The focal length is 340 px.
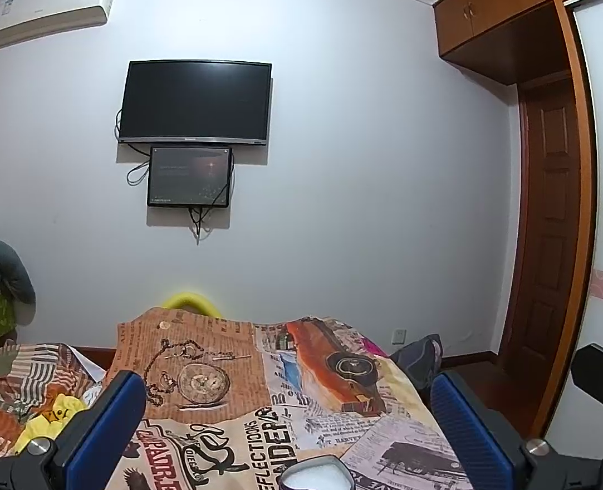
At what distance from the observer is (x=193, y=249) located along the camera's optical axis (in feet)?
5.34

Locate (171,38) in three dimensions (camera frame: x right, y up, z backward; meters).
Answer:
(-0.668, 1.113, -1.482)

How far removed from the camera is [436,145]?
74.33 inches

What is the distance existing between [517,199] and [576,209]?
51.7 centimetres

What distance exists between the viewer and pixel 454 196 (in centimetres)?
195.1

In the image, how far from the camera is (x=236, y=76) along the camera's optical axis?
1526mm

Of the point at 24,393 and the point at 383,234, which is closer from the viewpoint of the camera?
the point at 24,393

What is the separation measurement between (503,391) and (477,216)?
1131mm

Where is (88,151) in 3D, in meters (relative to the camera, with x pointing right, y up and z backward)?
(-1.062, 0.501, -1.445)

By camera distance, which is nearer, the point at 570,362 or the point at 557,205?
the point at 570,362

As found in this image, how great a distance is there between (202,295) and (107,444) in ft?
5.46

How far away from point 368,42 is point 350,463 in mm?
2024

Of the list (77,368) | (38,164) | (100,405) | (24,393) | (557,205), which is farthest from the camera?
(557,205)

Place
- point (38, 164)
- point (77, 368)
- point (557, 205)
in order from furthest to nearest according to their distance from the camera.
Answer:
point (557, 205) → point (38, 164) → point (77, 368)

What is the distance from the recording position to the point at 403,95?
5.937ft

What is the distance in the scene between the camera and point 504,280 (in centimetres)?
210.7

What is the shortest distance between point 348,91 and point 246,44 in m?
0.60

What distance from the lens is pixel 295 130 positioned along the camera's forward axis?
168.8 cm

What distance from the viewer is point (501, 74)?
1.84 metres

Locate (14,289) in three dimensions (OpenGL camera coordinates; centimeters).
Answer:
(-145.6, -18.5, -127.7)

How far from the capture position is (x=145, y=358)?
76.4cm

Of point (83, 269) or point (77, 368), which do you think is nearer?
point (77, 368)

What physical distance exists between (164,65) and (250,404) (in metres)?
1.55
